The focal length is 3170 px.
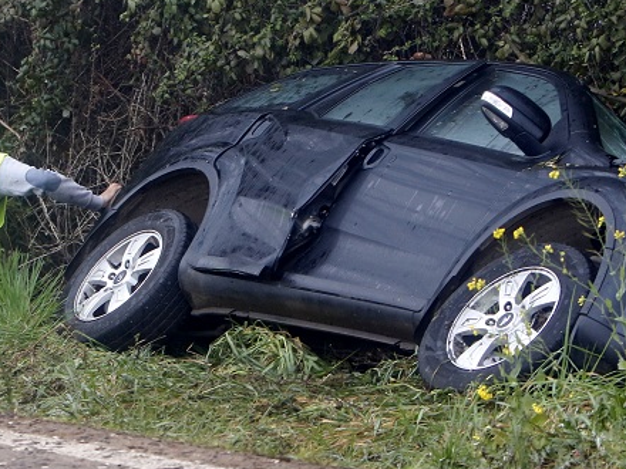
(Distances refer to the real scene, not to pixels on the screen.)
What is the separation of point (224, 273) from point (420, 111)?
1.12 meters

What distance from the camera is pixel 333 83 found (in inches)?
575

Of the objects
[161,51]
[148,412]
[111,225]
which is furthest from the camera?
[161,51]

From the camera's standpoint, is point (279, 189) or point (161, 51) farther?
point (161, 51)

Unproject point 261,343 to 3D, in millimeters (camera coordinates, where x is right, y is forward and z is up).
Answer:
(-215, 13113, -450)

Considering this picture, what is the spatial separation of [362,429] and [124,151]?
763cm

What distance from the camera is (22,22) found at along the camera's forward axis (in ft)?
61.3

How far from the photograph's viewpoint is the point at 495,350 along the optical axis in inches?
446

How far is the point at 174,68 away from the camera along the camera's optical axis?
58.3ft

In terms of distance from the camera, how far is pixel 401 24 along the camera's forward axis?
1626 cm

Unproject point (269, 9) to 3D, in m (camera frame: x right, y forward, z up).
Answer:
(-0.23, 16.92, 1.20)

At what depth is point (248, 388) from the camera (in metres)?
12.3

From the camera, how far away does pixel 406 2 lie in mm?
16108

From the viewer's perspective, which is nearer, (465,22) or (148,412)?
(148,412)

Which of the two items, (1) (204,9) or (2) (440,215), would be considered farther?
(1) (204,9)

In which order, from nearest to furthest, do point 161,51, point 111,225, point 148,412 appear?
point 148,412
point 111,225
point 161,51

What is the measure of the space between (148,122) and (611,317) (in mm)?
7864

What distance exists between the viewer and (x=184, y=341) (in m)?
13.8

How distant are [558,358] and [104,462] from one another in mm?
1709

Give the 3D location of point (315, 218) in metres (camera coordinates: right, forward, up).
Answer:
(0.01, 12.85, 0.07)

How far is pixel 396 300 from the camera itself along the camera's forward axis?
476 inches

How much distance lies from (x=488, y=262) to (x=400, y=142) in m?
1.31

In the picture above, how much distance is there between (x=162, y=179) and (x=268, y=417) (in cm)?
322
